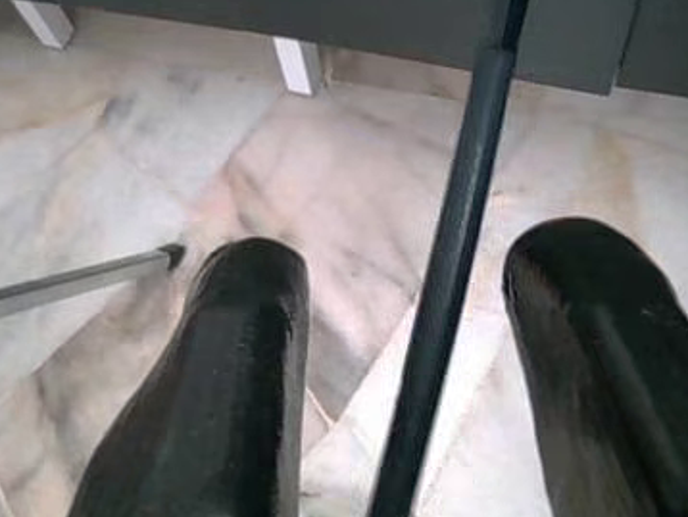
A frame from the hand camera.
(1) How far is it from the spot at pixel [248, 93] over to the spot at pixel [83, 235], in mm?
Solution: About 282 mm.
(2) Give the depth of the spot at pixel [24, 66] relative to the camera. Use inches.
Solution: About 44.1 in.
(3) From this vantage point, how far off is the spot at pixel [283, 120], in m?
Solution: About 1.015 m.
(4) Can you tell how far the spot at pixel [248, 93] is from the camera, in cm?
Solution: About 104.1 cm.
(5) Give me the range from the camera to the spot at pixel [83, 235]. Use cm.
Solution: About 98.7 cm.
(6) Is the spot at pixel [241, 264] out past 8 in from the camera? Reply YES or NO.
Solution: NO.
